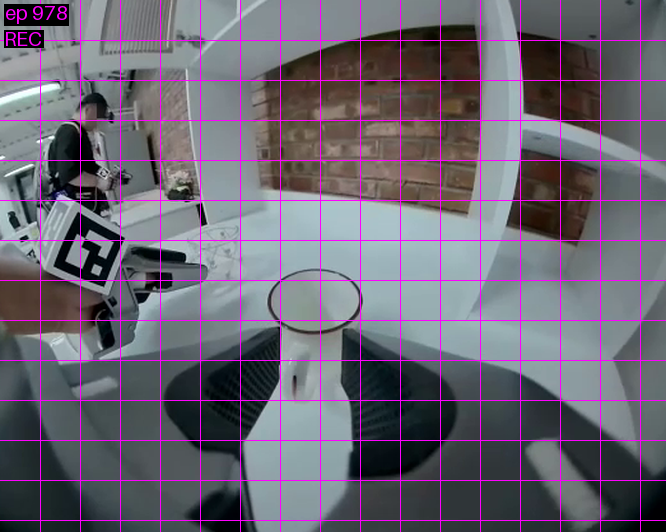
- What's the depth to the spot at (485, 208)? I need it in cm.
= 25.7
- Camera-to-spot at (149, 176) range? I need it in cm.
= 153.0
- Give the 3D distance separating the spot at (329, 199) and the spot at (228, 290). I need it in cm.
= 37.5
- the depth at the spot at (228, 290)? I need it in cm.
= 30.8
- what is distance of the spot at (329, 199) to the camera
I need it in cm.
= 54.1
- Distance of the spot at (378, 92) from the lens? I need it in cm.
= 38.7
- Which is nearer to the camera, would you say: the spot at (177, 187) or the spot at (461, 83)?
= spot at (461, 83)
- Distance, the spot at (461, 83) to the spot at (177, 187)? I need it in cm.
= 171.7
